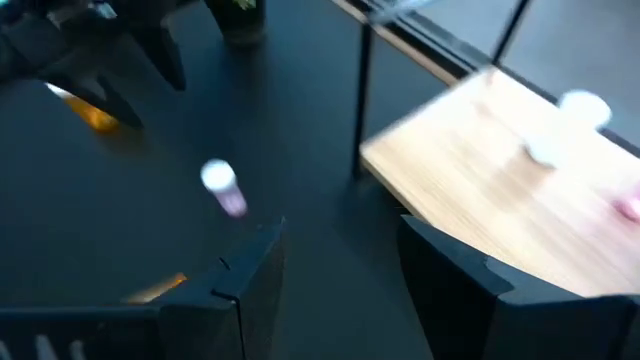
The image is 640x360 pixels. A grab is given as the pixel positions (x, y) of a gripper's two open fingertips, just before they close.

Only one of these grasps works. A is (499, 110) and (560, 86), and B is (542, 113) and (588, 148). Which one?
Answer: B

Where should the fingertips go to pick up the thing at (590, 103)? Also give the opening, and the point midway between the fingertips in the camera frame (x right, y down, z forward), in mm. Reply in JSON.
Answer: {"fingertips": [[535, 106], [597, 155]], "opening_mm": 62, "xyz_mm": [209, -41, 274]}

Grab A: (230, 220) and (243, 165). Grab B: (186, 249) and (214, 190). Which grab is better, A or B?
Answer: A

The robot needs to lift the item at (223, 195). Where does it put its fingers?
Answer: [[203, 204], [248, 179]]

